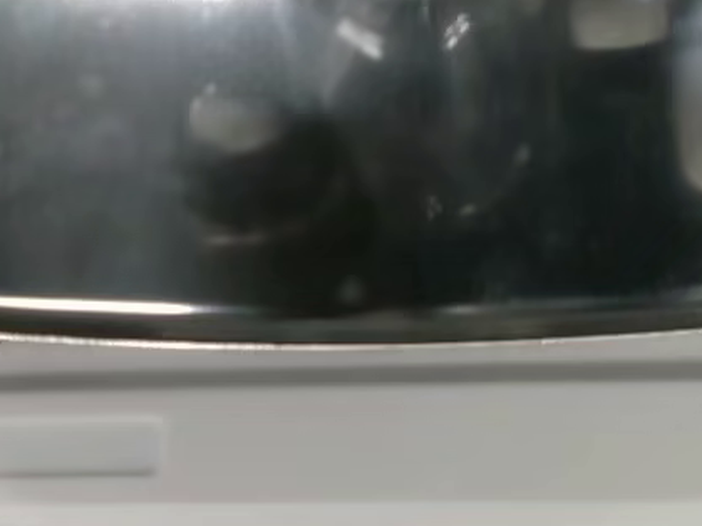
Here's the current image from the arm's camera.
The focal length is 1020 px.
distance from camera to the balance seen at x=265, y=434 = 15.3 cm
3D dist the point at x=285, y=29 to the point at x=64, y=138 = 3.7 cm
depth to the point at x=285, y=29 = 15.4 cm
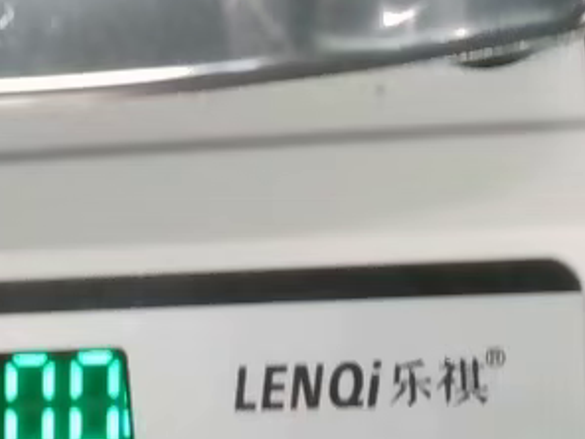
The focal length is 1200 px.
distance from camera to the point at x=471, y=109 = 21.0 cm
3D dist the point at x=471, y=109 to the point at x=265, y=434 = 6.6 cm
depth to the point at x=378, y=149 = 21.0 cm
